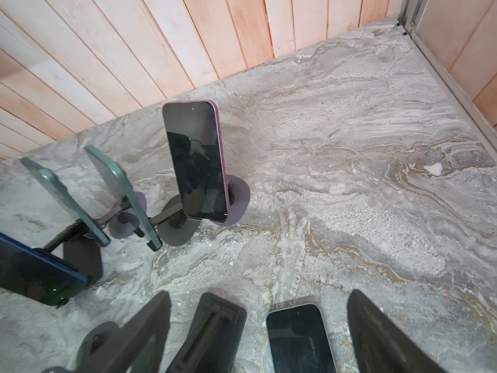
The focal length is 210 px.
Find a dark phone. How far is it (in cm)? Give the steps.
Pixel: (300, 348)
Opposite edges: (271, 348), (326, 337)
Apparent span = sqrt((326 - 271)^2 + (348 - 337)^2) = 56 px
Actual span: about 6.7 cm
Depth = focal length * actual span / apparent span = 210 * 6.7 / 56 = 25.1 cm
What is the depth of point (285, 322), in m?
0.256
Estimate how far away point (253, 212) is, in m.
0.334
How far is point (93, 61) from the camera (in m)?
0.431
